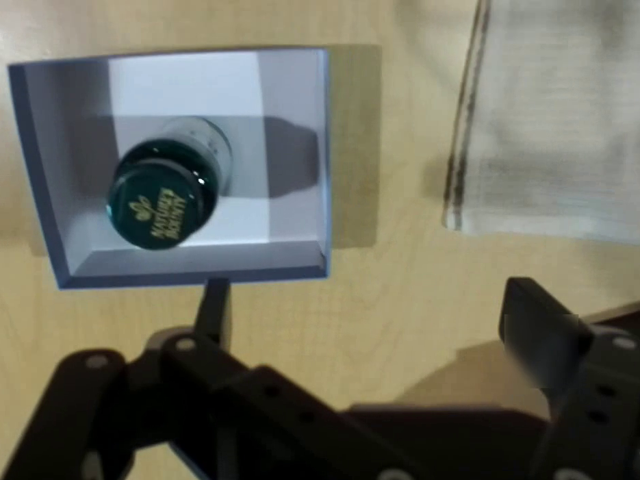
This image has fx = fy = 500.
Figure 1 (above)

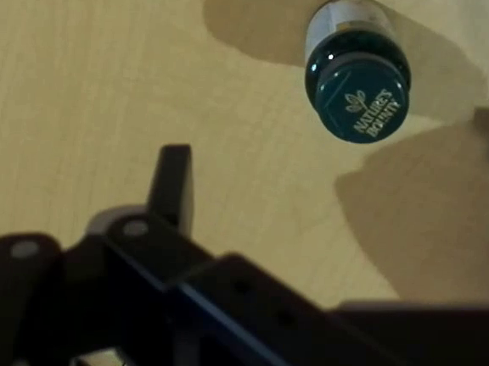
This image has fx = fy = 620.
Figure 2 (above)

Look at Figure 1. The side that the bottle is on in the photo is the left.
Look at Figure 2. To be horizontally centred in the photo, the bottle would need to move left.
